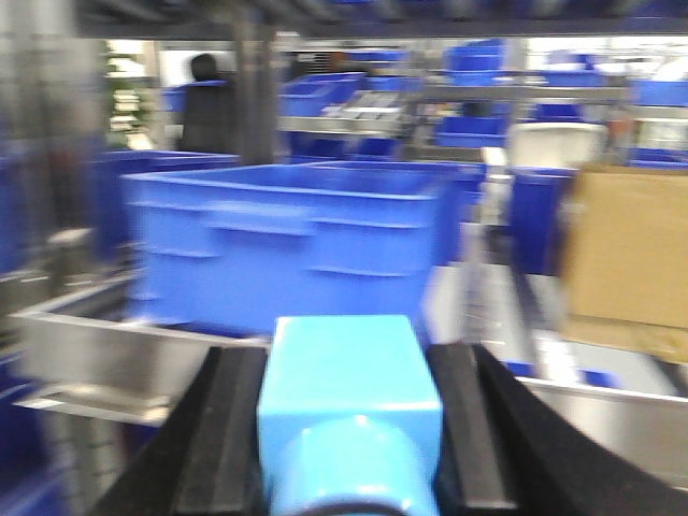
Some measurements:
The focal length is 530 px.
The brown cardboard box at (628, 258) vs the light blue block at (349, 398): is the first one nearer the camera? Write 1 for yes and 0 for no. Answer: 0
Give me the depth of the wide blue bin at (280, 246). Answer: roughly 538mm
What's the z-distance of point (173, 206) from the camera? Answer: roughly 571mm
Depth to point (442, 458), please. Answer: roughly 89mm
Farther one, point (372, 323) or point (196, 473)? Answer: point (372, 323)
